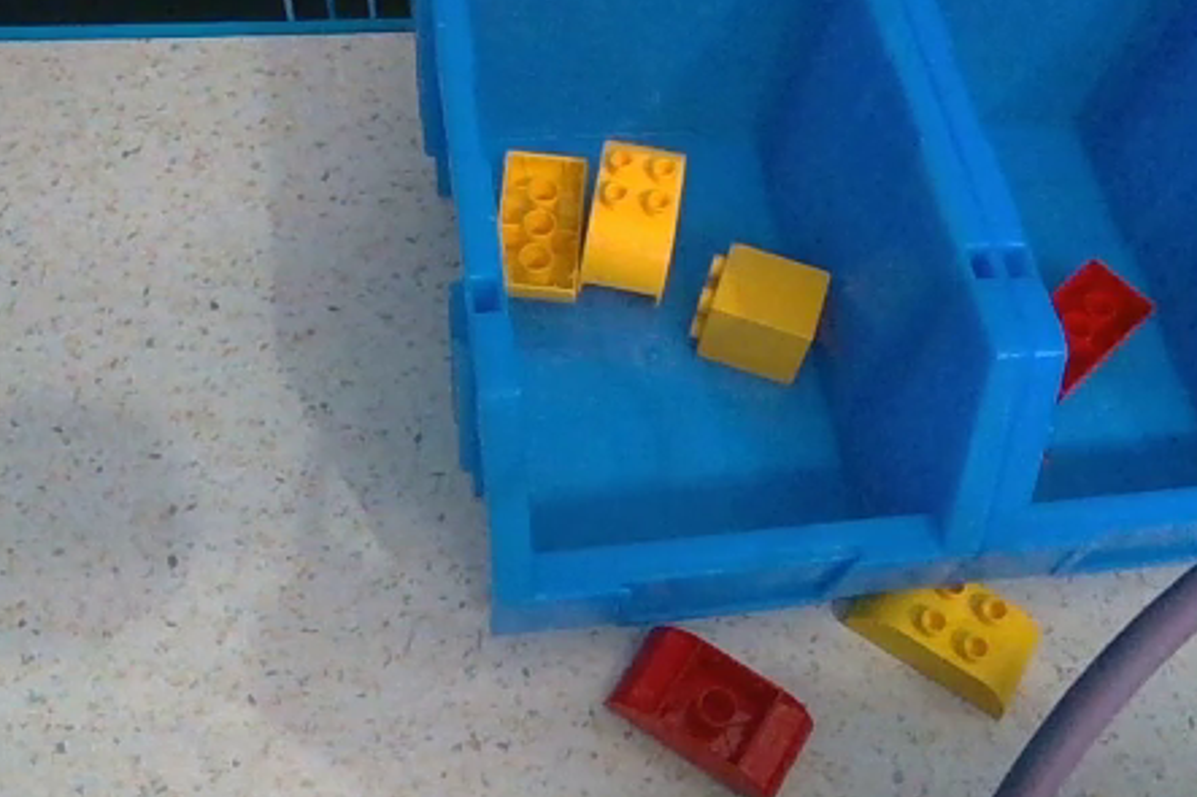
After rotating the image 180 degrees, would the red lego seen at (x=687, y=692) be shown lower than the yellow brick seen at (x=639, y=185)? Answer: no
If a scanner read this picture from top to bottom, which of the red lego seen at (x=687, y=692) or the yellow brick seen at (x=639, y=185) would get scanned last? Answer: the red lego
